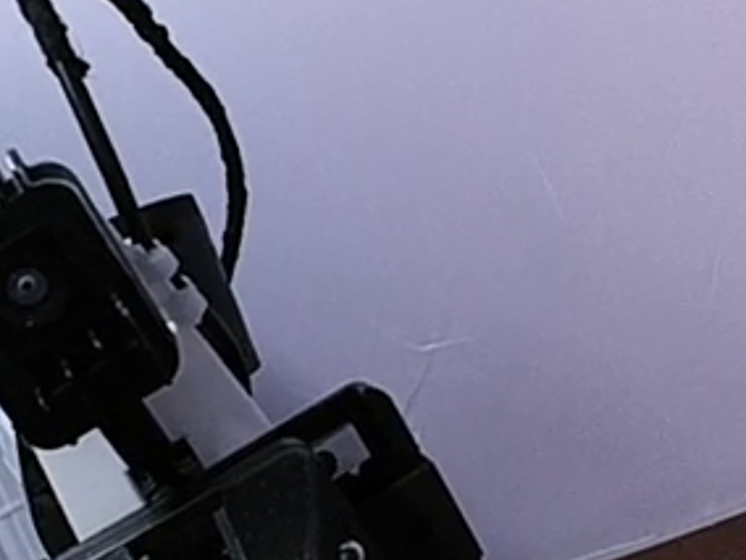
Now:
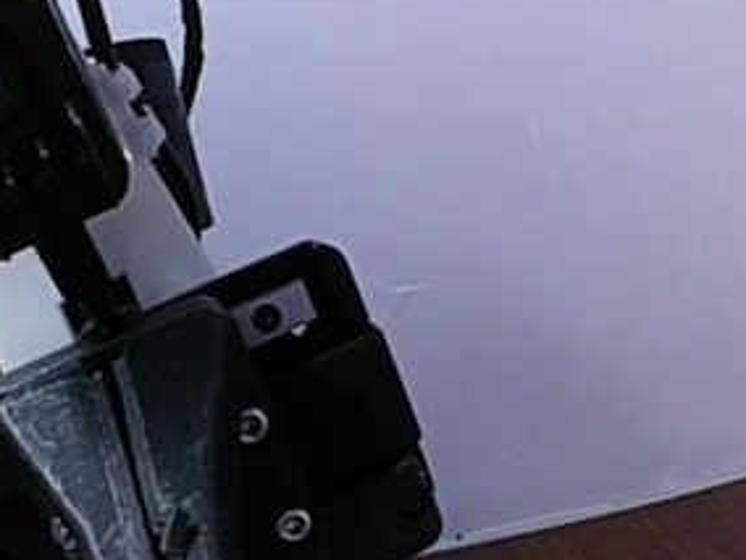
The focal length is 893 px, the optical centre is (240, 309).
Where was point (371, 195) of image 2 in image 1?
[390, 259]
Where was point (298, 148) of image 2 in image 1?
[314, 219]
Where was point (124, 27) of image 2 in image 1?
[134, 117]
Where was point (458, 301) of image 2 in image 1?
[485, 353]
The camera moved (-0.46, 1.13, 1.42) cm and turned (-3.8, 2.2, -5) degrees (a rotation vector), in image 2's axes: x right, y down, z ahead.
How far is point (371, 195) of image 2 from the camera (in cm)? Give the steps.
In image 1: (390, 259)
Lens distortion: small
With the camera's turn undone = (390, 259) rotated by (3.8, -2.2, 5) degrees = (362, 212)
Disparity in y = 212 - 195 = 17 px
Pixels from centre = 212 - 309 = -97 px
Depth = (focal length * move down - pixels from centre * move ahead) / disparity = (893 * 1.13 - (-97) * 1.42) / 17 = (1009.09 - (-137.74)) / 17 = 1146.83 / 17 = 67.5 cm
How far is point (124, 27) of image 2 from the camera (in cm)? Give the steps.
In image 1: (134, 117)
Lens distortion: too large to triangulate
Depth by eye ~ 63.6 cm
